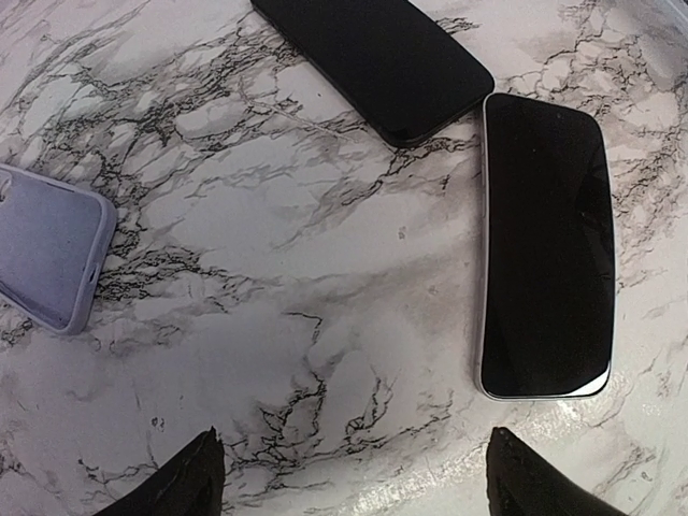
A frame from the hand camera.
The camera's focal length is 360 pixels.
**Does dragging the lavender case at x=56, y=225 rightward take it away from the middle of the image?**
no

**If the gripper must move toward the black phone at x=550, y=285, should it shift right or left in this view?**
right

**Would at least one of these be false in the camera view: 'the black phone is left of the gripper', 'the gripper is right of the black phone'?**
yes

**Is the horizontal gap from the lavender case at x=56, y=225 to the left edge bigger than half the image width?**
no

